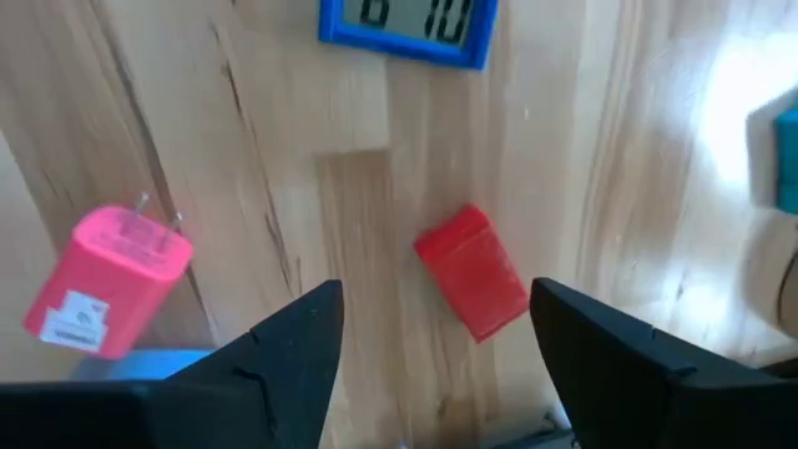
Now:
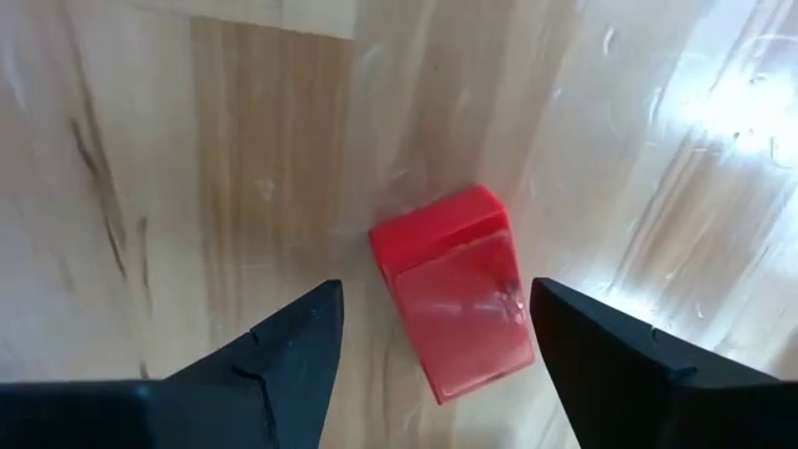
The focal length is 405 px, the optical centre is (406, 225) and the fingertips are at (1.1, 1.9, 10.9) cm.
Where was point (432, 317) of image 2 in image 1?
[459, 286]
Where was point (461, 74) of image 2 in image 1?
[449, 150]
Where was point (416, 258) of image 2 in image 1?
[443, 249]
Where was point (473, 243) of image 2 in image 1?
[473, 238]
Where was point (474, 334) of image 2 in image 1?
[487, 293]
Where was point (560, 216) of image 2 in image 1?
[528, 212]
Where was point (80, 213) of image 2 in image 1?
[266, 262]
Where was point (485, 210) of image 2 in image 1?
[475, 218]
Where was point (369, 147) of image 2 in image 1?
[407, 198]
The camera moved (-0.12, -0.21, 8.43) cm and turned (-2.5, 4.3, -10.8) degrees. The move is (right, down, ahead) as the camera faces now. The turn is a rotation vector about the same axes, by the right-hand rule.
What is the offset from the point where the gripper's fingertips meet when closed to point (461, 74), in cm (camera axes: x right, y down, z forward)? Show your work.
Same point in image 1: (449, 150)
Lens distortion: small
Corrected for the turn = (449, 150) rotated by (2.5, -4.3, 10.8) degrees = (434, 139)
Disparity in y = 139 − 74 = 65 px
Pixels from centre = 139 − 225 = -86 px
Depth = (focal length × move down − pixels from centre × move ahead) ÷ disparity = (405 × (-0.21) − (-86) × 8.43) ÷ 65 = (-85.05 − (-724.98)) ÷ 65 = 639.93 ÷ 65 = 9.8 cm
Right of the camera = (x − centre x) × depth ÷ focal length = (461 − 406) × 9.8 ÷ 405 = 1.3 cm
Down from the camera = (y − centre y) × depth ÷ focal length = (74 − 225) × 9.8 ÷ 405 = -3.7 cm
Offset = (right, down, depth) − fingertips = (1.3, -3.7, 9.8) − (1.1, 1.9, 10.9) = (0.2, -5.6, -1.1) cm
Between the fingers? no
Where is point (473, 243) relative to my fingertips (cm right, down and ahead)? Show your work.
Same point in image 1: (473, 238)
Lens distortion: small
Corrected for the turn = (473, 238) rotated by (2.5, -4.3, 10.8) degrees = (440, 230)
Disparity in x = 440 − 473 = -33 px
Pixels from centre = 440 − 406 = 34 px
Depth = (focal length × move right − pixels from centre × move ahead) ÷ disparity = (405 × (-0.12) − 34 × 8.43) ÷ (-33) = (-48.6 − 286.62) ÷ (-33) = -335.22 ÷ (-33) = 10.2 cm
Right of the camera = (x − centre x) × depth ÷ focal length = (473 − 406) × 10.2 ÷ 405 = 1.7 cm
Down from the camera = (y − centre y) × depth ÷ focal length = (243 − 225) × 10.2 ÷ 405 = 0.5 cm
Offset = (right, down, depth) − fingertips = (1.7, 0.5, 10.2) − (1.1, 1.9, 10.9) = (0.6, -1.4, -0.7) cm
Between the fingers? maybe
